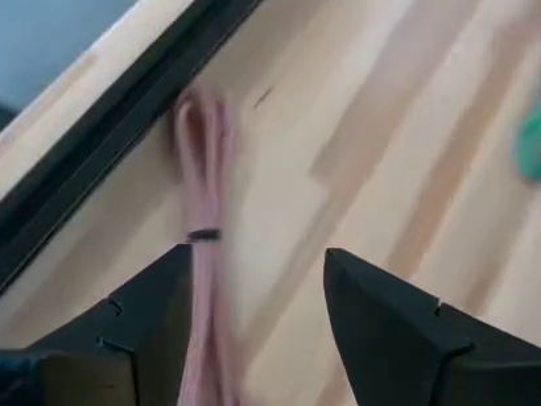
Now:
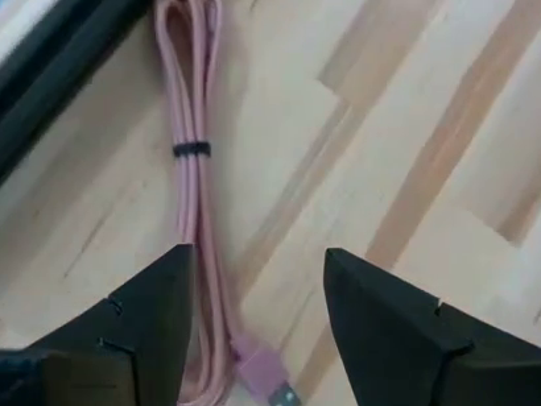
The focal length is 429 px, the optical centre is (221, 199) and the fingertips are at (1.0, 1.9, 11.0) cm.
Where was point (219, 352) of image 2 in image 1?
out of view
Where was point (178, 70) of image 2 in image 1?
[195, 166]
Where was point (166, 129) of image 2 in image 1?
[180, 219]
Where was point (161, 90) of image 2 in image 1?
[178, 182]
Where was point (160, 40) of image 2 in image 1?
[179, 137]
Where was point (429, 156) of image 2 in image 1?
[404, 240]
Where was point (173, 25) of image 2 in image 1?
[191, 126]
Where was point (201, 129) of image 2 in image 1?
[214, 219]
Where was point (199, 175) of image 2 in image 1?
[210, 258]
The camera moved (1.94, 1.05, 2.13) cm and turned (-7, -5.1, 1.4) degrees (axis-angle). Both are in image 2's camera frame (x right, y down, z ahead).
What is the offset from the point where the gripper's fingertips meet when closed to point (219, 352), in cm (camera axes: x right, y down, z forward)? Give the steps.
Match in image 1: out of view, so can't triangulate
Estimated depth ~ 14.1 cm
Right of the camera = (x - centre x) * depth / focal length = (219 - 221) * 14.1 / 429 = -0.1 cm
Down from the camera = (y - centre y) * depth / focal length = (352 - 199) * 14.1 / 429 = 5.0 cm
From the fingertips = (right, down, depth) - fingertips = (-0.1, 5.0, 14.1) - (1.0, 1.9, 11.0) = (-1.1, 3.1, 3.1) cm
Between the fingers? no
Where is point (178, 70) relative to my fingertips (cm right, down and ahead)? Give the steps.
Match in image 1: (195, 166)
Lens distortion: small
With the camera's turn undone = (195, 166) rotated by (7, 5.1, -1.4) degrees = (232, 113)
Parallax in x = 232 - 178 = 54 px
Pixels from centre = 232 - 221 = 11 px
Depth = (focal length * move right - pixels from centre * move ahead) / parallax = (429 * 1.94 - 11 * 2.13) / 54 = (832.26 - 23.43) / 54 = 808.83 / 54 = 15.0 cm
Right of the camera = (x - centre x) * depth / focal length = (178 - 221) * 15.0 / 429 = -1.5 cm
Down from the camera = (y - centre y) * depth / focal length = (70 - 199) * 15.0 / 429 = -4.5 cm
From the fingertips = (right, down, depth) - fingertips = (-1.5, -4.5, 15.0) - (1.0, 1.9, 11.0) = (-2.5, -6.4, 4.0) cm
Between the fingers? no
